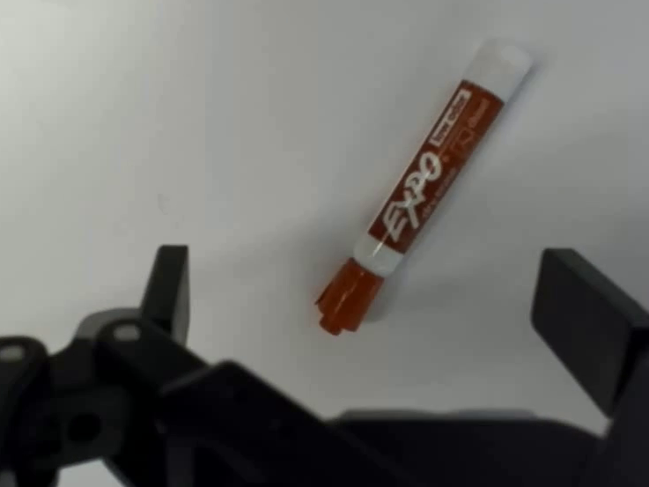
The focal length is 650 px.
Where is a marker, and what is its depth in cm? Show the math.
Position in the image: (432, 175)
Edge pixels: (328, 333), (515, 45)
Size in the image = sqrt((515 - 328)^2 + (333 - 45)^2) = 343 px
Real size: about 12.6 cm
Distance from the camera = focal length * real size / size in the image = 650 * 12.6 / 343 = 23.9 cm
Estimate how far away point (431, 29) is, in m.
0.239
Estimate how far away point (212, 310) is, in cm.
25.9
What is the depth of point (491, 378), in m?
0.258
